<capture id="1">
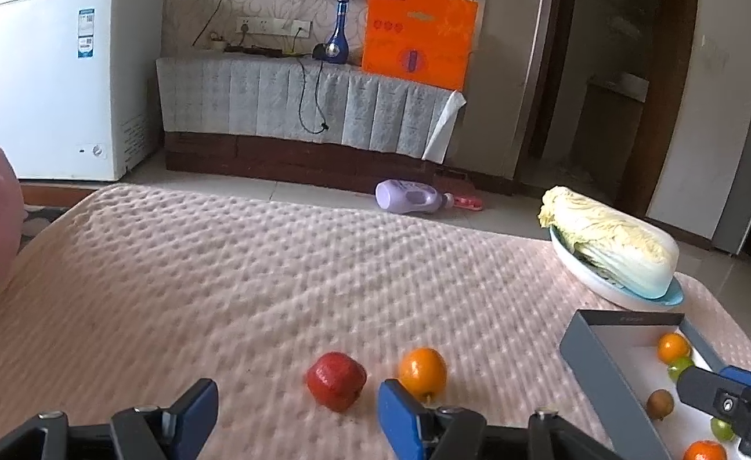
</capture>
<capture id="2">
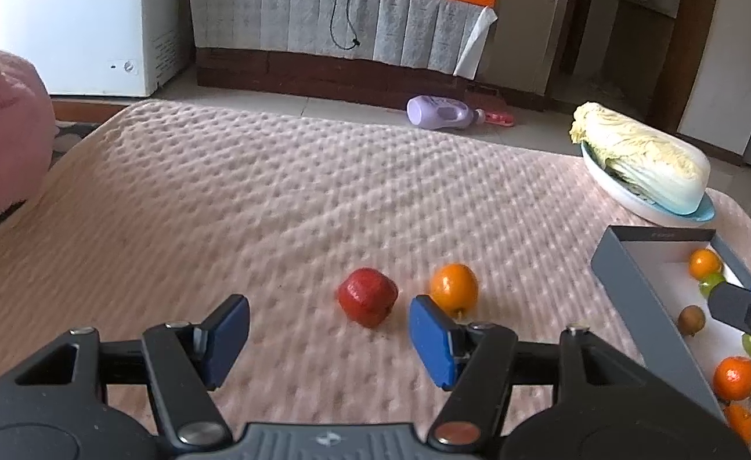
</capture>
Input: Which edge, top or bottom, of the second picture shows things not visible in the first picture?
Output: bottom
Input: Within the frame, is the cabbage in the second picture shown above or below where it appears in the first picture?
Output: above
